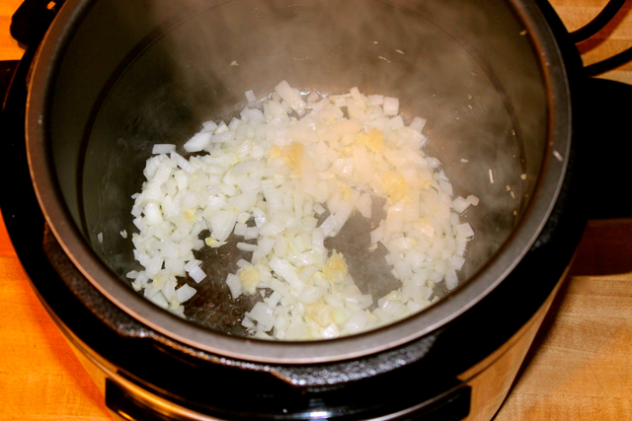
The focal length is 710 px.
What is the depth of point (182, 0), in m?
0.329
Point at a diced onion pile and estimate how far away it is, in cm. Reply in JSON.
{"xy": [290, 208], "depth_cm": 36.1}
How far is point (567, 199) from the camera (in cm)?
25.1
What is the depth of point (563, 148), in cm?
25.7
